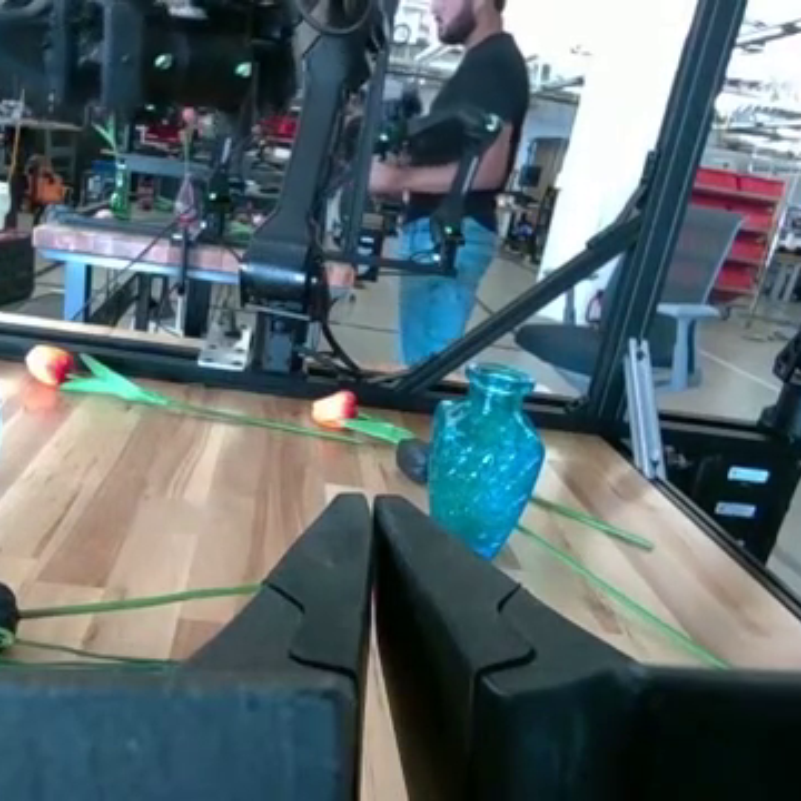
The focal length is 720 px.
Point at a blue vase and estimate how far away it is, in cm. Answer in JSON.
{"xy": [486, 457], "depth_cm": 44.8}
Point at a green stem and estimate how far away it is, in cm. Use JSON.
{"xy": [74, 610], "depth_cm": 38.2}
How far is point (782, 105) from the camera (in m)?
4.29
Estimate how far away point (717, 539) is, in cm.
58.1
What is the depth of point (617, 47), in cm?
322.7
